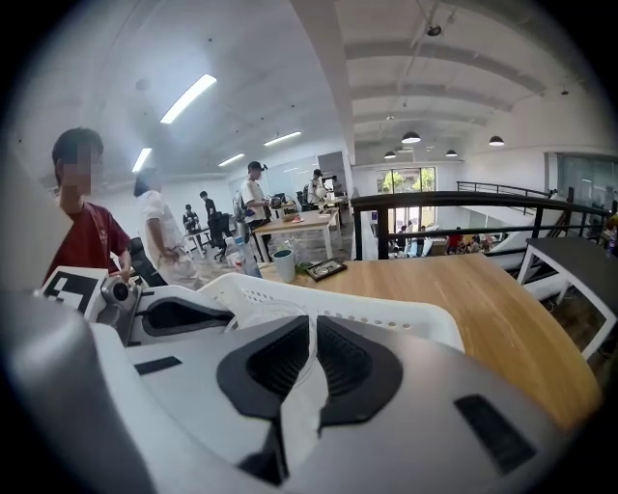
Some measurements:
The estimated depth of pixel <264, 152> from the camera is 14.9 ft.
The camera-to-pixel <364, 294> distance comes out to 1.5 ft.
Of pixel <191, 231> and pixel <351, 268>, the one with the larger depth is pixel <191, 231>.
